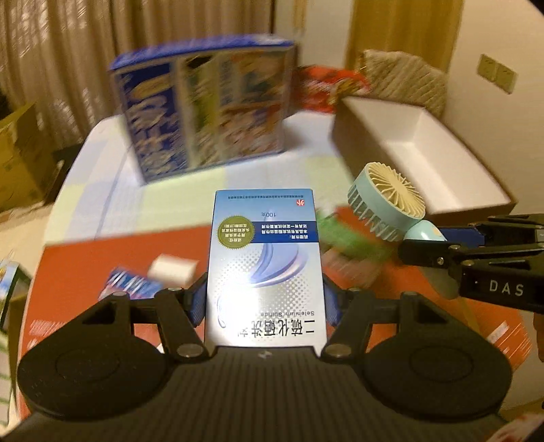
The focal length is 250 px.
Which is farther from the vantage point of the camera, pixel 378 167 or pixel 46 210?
pixel 46 210

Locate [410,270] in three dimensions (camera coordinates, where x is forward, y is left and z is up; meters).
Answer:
(0.322, -0.214, -0.081)

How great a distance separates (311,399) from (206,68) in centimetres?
38.6

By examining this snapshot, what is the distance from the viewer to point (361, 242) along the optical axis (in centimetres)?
28.8

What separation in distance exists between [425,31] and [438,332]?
3.235 ft

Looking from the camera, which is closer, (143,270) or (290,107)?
(143,270)

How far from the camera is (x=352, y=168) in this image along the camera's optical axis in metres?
0.448

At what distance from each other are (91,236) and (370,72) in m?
0.800

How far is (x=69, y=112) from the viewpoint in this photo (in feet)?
3.846

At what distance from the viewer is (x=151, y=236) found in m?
0.353

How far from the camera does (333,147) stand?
52.8cm

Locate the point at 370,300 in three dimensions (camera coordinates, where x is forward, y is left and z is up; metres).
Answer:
(0.088, -0.040, -0.032)

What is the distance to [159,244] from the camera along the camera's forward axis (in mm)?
345

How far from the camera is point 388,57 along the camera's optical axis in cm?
59.7

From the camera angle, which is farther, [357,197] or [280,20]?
[280,20]

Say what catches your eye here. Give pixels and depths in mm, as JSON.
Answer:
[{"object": "white charger block", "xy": [173, 268], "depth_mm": 275}, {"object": "red cardboard sheet", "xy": [102, 251], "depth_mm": 327}, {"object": "big blue milk carton", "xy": [204, 116], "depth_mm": 377}, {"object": "blue flat case", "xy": [132, 285], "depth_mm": 263}, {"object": "light blue medicine box", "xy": [265, 258], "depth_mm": 131}, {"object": "fan", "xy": [387, 200], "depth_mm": 150}]

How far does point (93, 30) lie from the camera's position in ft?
2.839

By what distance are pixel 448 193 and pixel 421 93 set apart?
18.88 inches
